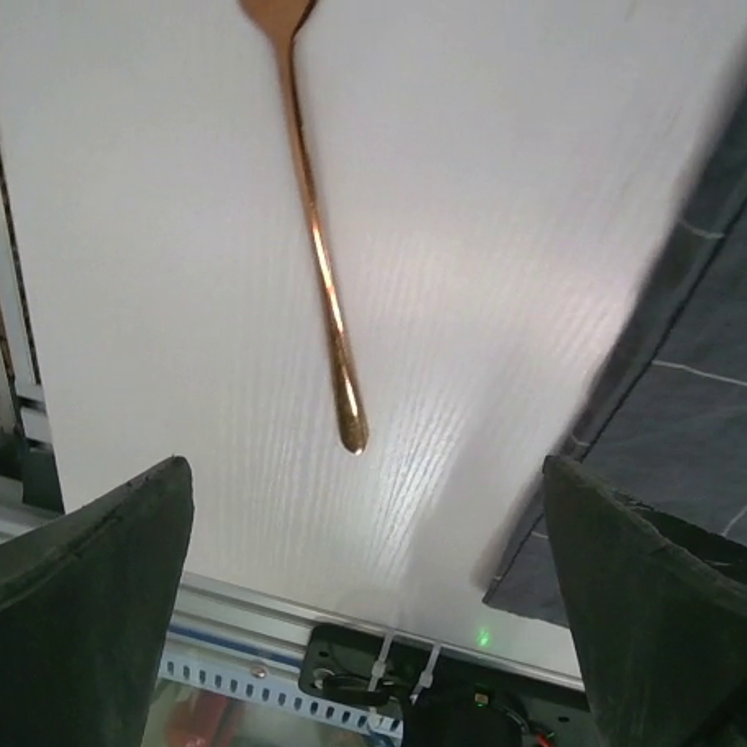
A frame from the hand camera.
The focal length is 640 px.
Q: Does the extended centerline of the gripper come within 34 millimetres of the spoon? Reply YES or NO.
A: NO.
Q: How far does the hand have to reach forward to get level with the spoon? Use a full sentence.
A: Along where the gripper points, the separation between its tips and the spoon is 107 millimetres.
